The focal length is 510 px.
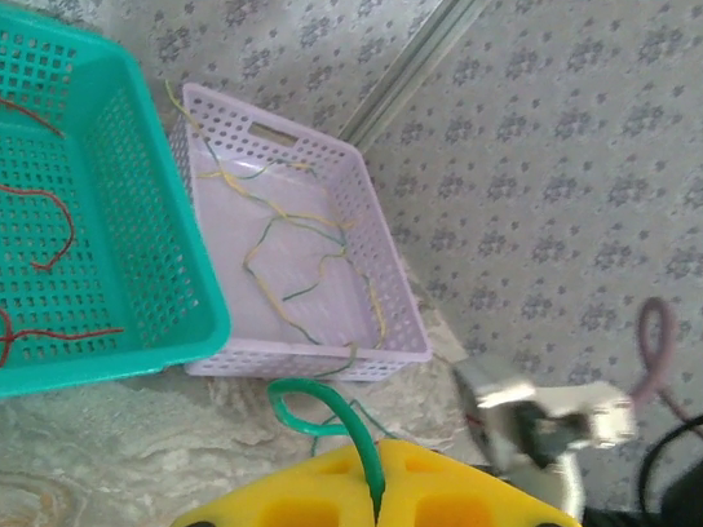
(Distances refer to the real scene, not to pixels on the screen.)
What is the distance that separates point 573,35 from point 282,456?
0.628 m

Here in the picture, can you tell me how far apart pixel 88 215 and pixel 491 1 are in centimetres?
60.9

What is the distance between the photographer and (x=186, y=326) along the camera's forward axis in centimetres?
40.4

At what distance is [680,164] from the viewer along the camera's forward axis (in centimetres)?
59.7

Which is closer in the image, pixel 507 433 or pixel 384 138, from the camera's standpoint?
pixel 507 433

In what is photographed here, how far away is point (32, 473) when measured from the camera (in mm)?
348

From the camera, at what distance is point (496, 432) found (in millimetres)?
202

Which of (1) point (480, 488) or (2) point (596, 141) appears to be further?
(2) point (596, 141)

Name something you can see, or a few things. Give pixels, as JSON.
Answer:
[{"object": "thin green cable", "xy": [335, 416]}]

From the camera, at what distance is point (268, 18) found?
2.034ft

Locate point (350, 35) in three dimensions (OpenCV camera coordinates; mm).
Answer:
(-1, -317, 715)

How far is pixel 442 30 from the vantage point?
76.3 cm

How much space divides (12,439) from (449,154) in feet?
2.186

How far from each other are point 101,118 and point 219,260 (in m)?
0.181

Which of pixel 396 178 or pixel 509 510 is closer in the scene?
pixel 509 510

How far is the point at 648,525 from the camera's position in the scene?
224 millimetres

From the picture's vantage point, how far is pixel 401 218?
0.879m

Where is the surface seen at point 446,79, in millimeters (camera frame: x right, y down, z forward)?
(148, -286, 793)
